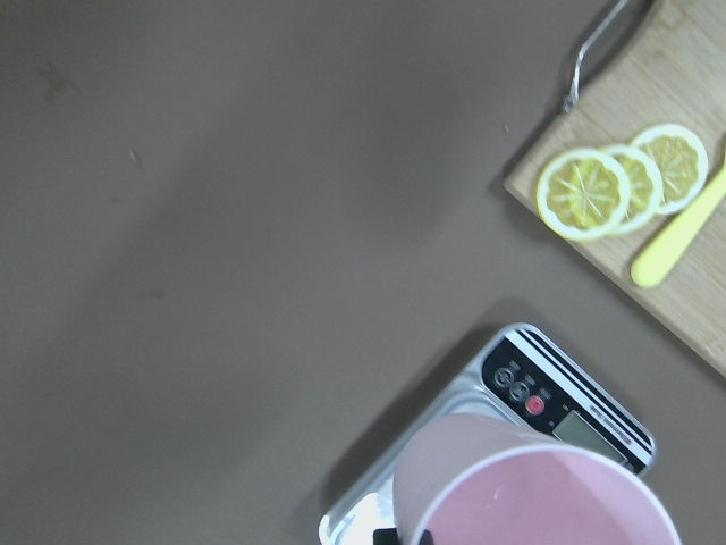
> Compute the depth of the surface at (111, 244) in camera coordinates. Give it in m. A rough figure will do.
0.34 metres
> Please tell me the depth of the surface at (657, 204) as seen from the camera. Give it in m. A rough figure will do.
0.34 metres
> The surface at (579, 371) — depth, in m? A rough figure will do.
0.35 metres
